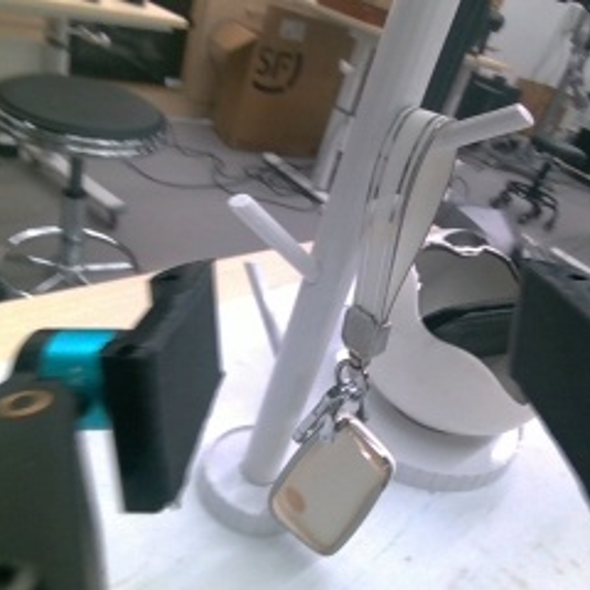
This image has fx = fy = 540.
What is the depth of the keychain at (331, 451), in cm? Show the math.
Physical size: about 4.2 cm
Endpoints: (296, 429), (384, 486)
Apparent size = sqrt((384 - 296)^2 + (486 - 429)^2) = 105 px
Depth = focal length * physical size / apparent size = 540 * 4.2 / 105 = 21.6 cm
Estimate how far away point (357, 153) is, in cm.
18.4
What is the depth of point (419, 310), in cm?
28.9
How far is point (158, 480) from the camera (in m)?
0.08
